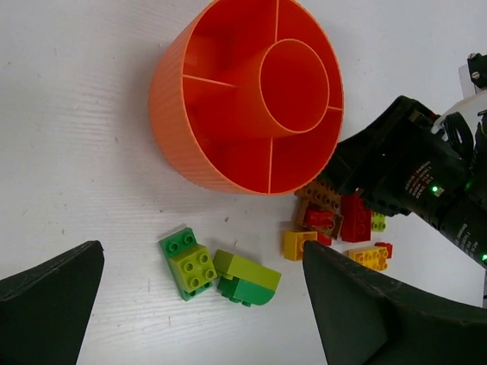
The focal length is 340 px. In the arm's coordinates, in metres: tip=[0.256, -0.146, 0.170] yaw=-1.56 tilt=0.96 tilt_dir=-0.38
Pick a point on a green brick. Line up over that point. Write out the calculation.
Green brick: pixel (239, 290)
Spot straight below the gripper: (117, 225)
Gap right in the image ≈ 0.107 m
Gap up in the image ≈ -0.064 m
Image right, in the arm's axes = (cos(yaw), sin(yaw)) = (cos(-1.56), sin(-1.56)) = (0.011, -1.000)
Image up, in the arm's axes = (-sin(yaw), cos(yaw)) = (1.000, 0.011)
Move = gap right × image right + gap up × image up = 0.107 × (0.011, -1.000) + (-0.064) × (1.000, 0.011) = (-0.063, -0.108) m
Goal = tip + move = (0.256, -0.146) + (-0.063, -0.108) = (0.193, -0.254) m
Distance to move = √((-0.063)² + (-0.108)²) = 0.125 m
Lined up already (within 0.02 m)? 0.125 ≥ 0.02, so no
